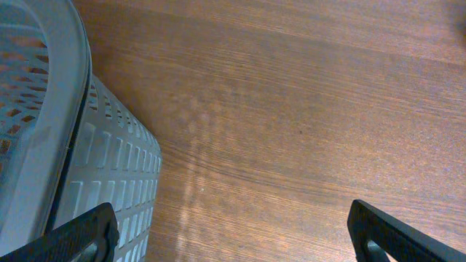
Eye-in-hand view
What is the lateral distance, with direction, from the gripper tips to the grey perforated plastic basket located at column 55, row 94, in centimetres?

My estimate is 9.0 centimetres to the left.

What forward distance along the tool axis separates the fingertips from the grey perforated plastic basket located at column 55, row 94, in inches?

1.7 inches forward.

